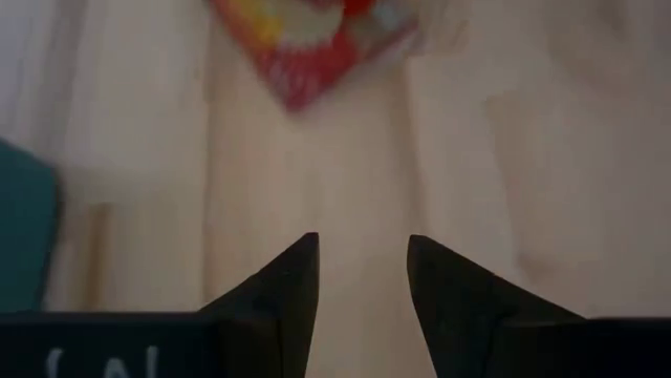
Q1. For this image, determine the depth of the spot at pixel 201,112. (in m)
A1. About 0.244 m.

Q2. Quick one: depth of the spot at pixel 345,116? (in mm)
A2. About 230 mm.

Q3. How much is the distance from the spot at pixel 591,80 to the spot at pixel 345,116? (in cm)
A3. About 15.8 cm.

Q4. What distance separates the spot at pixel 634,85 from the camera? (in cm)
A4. About 20.9 cm.

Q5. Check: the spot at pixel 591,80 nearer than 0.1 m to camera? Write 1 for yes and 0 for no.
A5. 0

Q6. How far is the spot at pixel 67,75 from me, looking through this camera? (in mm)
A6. About 268 mm.

